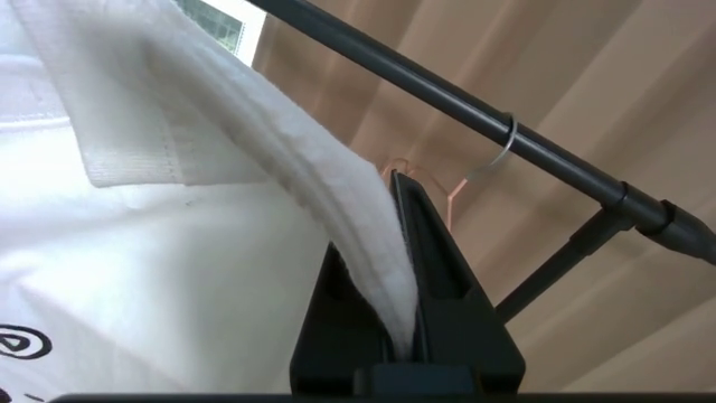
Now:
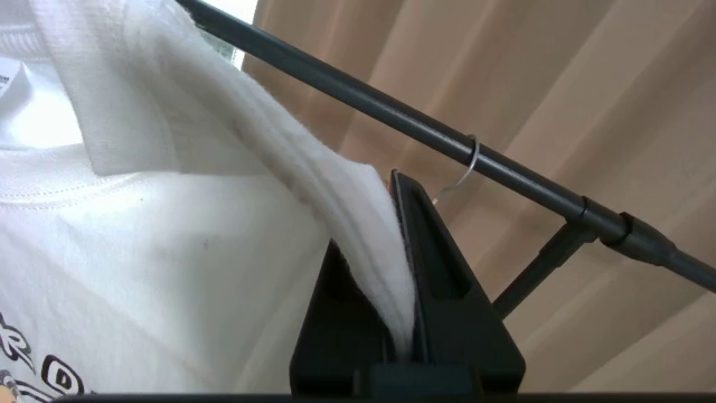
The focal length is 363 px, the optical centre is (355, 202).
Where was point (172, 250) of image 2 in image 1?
[204, 216]
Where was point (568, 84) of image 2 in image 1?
[602, 68]
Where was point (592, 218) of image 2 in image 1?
[631, 205]
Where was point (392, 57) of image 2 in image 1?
[417, 33]
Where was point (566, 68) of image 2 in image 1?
[601, 51]
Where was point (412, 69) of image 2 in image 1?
[438, 47]
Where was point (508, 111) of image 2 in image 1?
[536, 94]
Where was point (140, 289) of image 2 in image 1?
[167, 257]
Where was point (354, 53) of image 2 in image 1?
[377, 27]
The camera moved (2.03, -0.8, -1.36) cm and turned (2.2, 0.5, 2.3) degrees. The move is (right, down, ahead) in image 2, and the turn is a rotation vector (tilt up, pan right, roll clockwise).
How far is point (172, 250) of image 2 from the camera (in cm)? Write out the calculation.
Same point in image 1: (204, 216)
Lens distortion: small
Without the rotation = (204, 216) rotated by (-2.2, -0.5, -2.3) degrees = (201, 236)
Parallax in x = 201 - 172 = 29 px
Pixels from centre = 201 - 355 = -154 px
Depth = (focal length · move right - pixels from centre · move ahead) / parallax = (363 · 2.03 - (-154) · (-1.36)) / 29 = (736.89 - 209.44) / 29 = 527.45 / 29 = 18.2 cm
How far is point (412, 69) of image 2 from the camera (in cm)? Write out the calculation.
Same point in image 1: (438, 47)
Lens distortion: small
Without the rotation = (438, 47) rotated by (-2.2, -0.5, -2.3) degrees = (428, 60)
Parallax in x = 428 - 412 = 16 px
Pixels from centre = 428 - 355 = 73 px
Depth = (focal length · move right - pixels from centre · move ahead) / parallax = (363 · 2.03 - 73 · (-1.36)) / 16 = (736.89 - (-99.28)) / 16 = 836.17 / 16 = 52.3 cm
